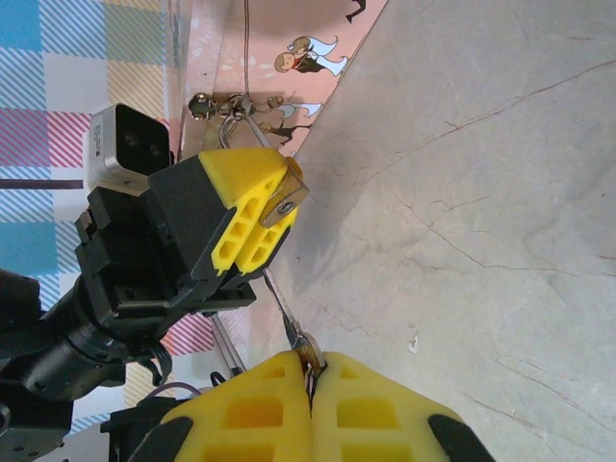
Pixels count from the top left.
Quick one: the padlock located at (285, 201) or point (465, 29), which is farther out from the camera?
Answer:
That's the padlock located at (285, 201).
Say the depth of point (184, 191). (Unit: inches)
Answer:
Estimated at 7.1 inches.
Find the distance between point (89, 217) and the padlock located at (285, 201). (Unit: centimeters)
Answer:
They're about 9.6 centimeters apart.
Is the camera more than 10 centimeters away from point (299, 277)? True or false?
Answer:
True
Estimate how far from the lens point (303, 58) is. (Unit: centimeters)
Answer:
Depth: 19.4 centimeters.
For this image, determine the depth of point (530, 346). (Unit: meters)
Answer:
I'd say 0.115 meters.
